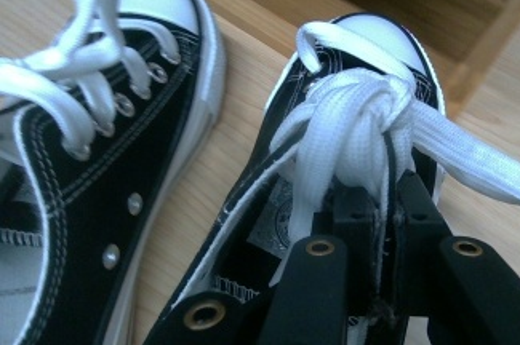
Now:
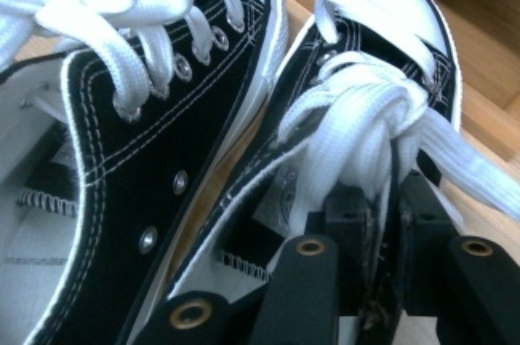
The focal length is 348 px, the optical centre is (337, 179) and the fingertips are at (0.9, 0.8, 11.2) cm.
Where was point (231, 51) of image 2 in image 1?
[169, 83]
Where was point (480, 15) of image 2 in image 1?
[404, 19]
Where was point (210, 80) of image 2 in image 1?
[152, 112]
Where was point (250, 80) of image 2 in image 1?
[191, 105]
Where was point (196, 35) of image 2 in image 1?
[133, 74]
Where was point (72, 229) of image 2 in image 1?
[40, 255]
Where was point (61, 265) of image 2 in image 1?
[34, 290]
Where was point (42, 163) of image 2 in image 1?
[5, 203]
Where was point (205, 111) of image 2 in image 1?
[150, 138]
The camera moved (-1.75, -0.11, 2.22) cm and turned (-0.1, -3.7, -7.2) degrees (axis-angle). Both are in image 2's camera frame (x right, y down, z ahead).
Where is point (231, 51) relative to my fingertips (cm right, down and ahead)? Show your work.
In image 1: (169, 83)
Lens distortion: small
Corrected for the turn = (169, 83) rotated by (0.1, 3.7, 7.2) degrees = (209, 67)
Disparity in x = 209 - 231 = -22 px
Pixels from centre = 209 - 337 = -128 px
Depth = (focal length * move right - pixels from centre * move ahead) / disparity = (348 * (-1.75) - (-128) * 2.22) / (-22) = (-609 - (-284.16)) / (-22) = -324.84 / (-22) = 14.8 cm
Right of the camera = (x - centre x) * depth / focal length = (231 - 337) * 14.8 / 348 = -4.5 cm
Down from the camera = (y - centre y) * depth / focal length = (51 - 179) * 14.8 / 348 = -5.4 cm
From the fingertips = (right, down, depth) - fingertips = (-4.5, -5.4, 14.8) - (0.9, 0.8, 11.2) = (-5.4, -6.2, 3.6) cm
If I closed now, would that point be between the fingertips? no
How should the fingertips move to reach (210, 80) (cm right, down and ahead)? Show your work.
In image 1: (152, 112)
Lens distortion: small
Corrected for the turn = (152, 112) rotated by (0.1, 3.7, 7.2) degrees = (189, 93)
Disparity in x = 189 - 210 = -21 px
Pixels from centre = 189 - 337 = -148 px
Depth = (focal length * move right - pixels from centre * move ahead) / disparity = (348 * (-1.75) - (-148) * 2.22) / (-21) = (-609 - (-328.56)) / (-21) = -280.44 / (-21) = 13.4 cm
Right of the camera = (x - centre x) * depth / focal length = (210 - 337) * 13.4 / 348 = -4.9 cm
Down from the camera = (y - centre y) * depth / focal length = (80 - 179) * 13.4 / 348 = -3.8 cm
From the fingertips = (right, down, depth) - fingertips = (-4.9, -3.8, 13.4) - (0.9, 0.8, 11.2) = (-5.8, -4.6, 2.2) cm
If I closed now, would that point be between the fingertips? no
